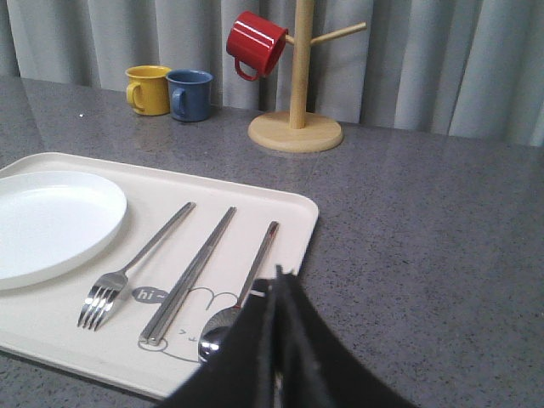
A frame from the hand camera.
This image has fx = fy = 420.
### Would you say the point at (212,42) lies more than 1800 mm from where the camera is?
nope

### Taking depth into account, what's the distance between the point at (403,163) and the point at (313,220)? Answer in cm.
The distance is about 21.8 cm.

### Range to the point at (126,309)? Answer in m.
0.333 m from the camera.

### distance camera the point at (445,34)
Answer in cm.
Around 63.4 cm.

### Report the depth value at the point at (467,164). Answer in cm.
59.4 cm from the camera.

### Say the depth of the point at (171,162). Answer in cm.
It's 56.2 cm away.

